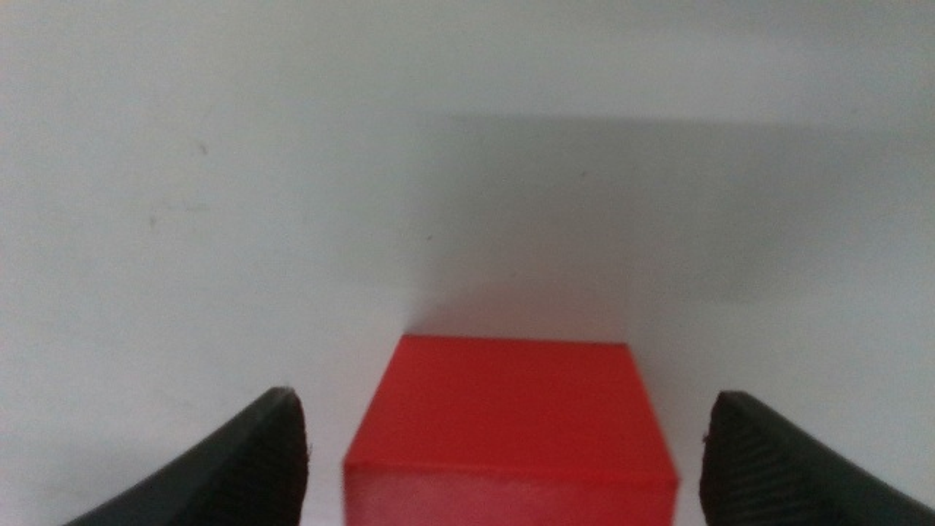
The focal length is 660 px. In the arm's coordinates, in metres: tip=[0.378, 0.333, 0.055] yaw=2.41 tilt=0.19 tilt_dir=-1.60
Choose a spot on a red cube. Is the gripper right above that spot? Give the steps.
Red cube: at (510, 430)
Where the gripper would land: (504, 437)
Error right in the picture ≈ 0.001 m
Error up in the picture ≈ 0.001 m
Picture right, in the arm's axes = (cos(yaw), sin(yaw)) = (cos(2.41), sin(2.41)) = (-0.744, 0.668)
Picture up, in the arm's axes = (-sin(yaw), cos(yaw)) = (-0.668, -0.744)
Move = error right × picture right + error up × picture up = 0.001 × (-0.744, 0.668) + 0.001 × (-0.668, -0.744) = (-0.001, 0.000) m
Target = tip + move = (0.378, 0.333) + (-0.001, 0.000) = (0.377, 0.333) m
Length of the move = √((-0.001)² + 0.000²) = 0.001 m
Lined up (within 0.02 m)? 0.001 < 0.02, so yes
